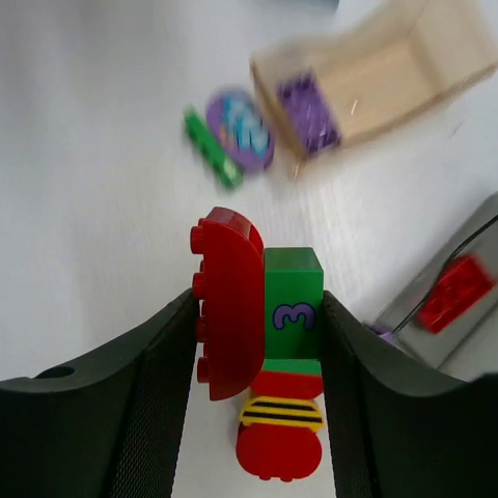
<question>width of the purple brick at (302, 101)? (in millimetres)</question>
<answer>Around 32 mm across.</answer>
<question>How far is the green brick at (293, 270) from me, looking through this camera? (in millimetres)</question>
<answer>About 129 mm from the camera.</answer>
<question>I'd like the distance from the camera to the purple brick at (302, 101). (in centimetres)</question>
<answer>I'd estimate 31.9 cm.</answer>
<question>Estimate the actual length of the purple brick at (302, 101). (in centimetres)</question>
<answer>That's around 6.1 cm.</answer>
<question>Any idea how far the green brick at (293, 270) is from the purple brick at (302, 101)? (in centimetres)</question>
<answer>Roughly 22.8 cm.</answer>
